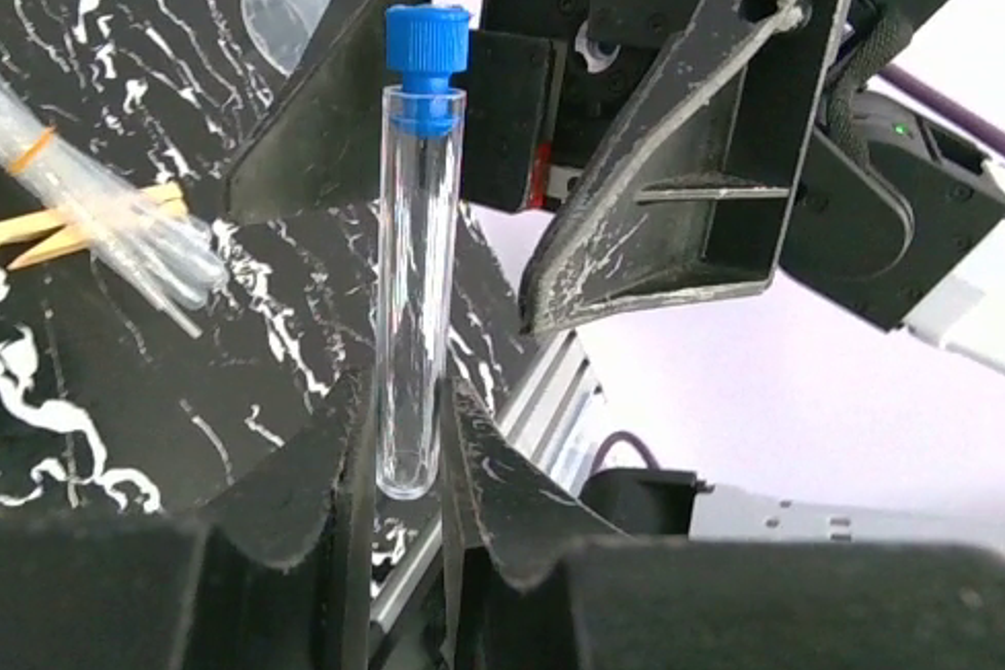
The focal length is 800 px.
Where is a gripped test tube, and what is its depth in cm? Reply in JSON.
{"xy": [426, 35], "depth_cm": 11.7}
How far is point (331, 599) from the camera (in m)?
0.064
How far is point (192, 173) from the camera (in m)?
0.404
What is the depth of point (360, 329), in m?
0.479
